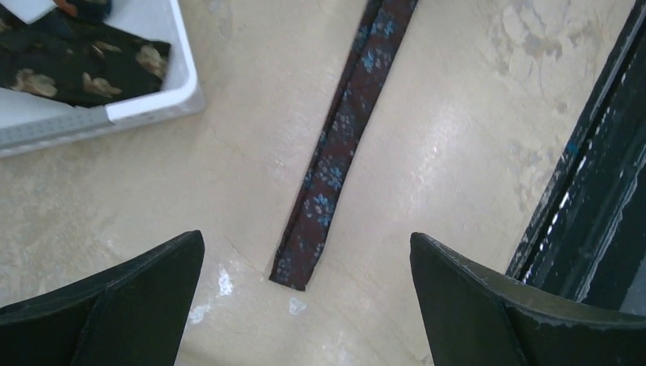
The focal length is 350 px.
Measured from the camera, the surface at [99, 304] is 79 mm away.
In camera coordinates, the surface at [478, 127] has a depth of 366 mm.
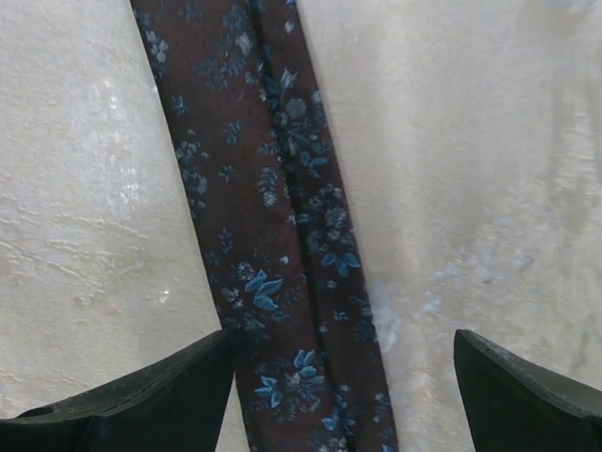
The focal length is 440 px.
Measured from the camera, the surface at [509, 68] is 146 mm away.
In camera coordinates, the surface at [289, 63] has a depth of 145 mm.
